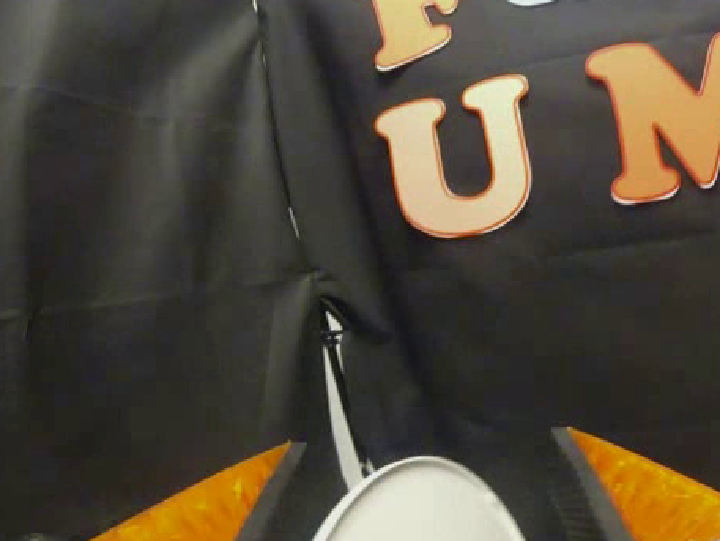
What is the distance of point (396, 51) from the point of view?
42.91 inches

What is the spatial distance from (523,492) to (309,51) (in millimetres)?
1386

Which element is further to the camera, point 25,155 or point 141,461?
point 141,461

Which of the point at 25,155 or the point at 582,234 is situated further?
the point at 582,234

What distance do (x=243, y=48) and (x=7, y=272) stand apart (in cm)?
87.1

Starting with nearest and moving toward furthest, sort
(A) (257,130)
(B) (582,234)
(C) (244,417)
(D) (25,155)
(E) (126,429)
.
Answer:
(D) (25,155), (E) (126,429), (B) (582,234), (C) (244,417), (A) (257,130)

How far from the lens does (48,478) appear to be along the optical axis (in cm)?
63.7

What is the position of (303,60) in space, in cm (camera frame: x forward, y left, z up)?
(122.5, 15.9, 61.3)

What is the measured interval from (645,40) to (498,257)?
589 mm

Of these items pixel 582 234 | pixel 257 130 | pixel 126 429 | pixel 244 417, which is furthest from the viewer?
pixel 257 130

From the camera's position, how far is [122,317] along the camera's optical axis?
832 mm

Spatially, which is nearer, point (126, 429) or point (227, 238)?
point (126, 429)

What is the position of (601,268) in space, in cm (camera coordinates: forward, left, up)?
(89.8, -45.2, -0.1)

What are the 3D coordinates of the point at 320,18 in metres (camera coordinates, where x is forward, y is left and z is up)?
(1.208, 0.123, 0.754)

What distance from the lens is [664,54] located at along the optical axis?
76.8 centimetres

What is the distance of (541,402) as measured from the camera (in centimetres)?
102.0

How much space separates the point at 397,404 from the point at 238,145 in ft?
2.706

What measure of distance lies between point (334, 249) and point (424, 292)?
249 millimetres

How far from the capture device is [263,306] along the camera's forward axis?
1116mm

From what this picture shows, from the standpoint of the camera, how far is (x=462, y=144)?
1.023 m

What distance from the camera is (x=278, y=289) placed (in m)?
1.165

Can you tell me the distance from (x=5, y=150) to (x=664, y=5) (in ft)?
4.040

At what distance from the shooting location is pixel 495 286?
1032mm
